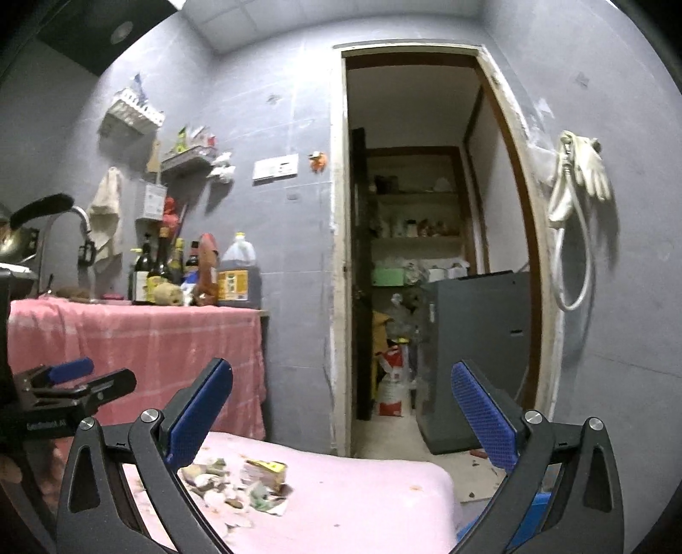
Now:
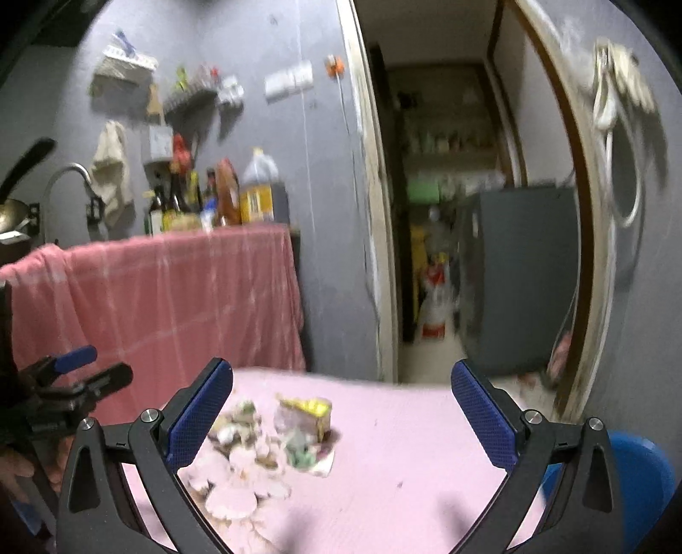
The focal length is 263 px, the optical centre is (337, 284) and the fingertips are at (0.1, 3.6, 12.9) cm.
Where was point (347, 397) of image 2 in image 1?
[300, 462]
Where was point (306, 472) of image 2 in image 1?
[265, 512]
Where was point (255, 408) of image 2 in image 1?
[225, 463]
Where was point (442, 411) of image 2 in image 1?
[383, 479]
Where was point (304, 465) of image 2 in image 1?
[264, 507]
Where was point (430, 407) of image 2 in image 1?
[372, 475]
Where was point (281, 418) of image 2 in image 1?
[246, 473]
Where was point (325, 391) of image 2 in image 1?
[282, 457]
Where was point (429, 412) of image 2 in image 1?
[371, 479]
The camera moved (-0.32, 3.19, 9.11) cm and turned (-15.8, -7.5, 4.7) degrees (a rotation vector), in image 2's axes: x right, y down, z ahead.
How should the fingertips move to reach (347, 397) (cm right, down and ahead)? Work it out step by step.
Match in image 1: (300, 462)
Lens distortion: too large to triangulate
Estimated depth ≈ 33.0 cm
Right of the camera ≈ 1.3 cm
Down from the camera ≈ 15.2 cm
Offset = (right, down, depth) − fingertips = (1.3, 15.2, 33.0) − (0.1, 3.6, 12.9) = (1.2, 11.6, 20.1) cm
Would the fingertips close on that exact spot? no
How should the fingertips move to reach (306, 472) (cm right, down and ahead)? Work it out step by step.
Match in image 1: (265, 512)
Lens distortion: too large to triangulate
Estimated depth ≈ 20.2 cm
Right of the camera ≈ -3.0 cm
Down from the camera ≈ 18.0 cm
Offset = (right, down, depth) − fingertips = (-3.0, 18.0, 20.2) − (0.1, 3.6, 12.9) = (-3.1, 14.4, 7.3) cm
Would the fingertips close on that exact spot? no
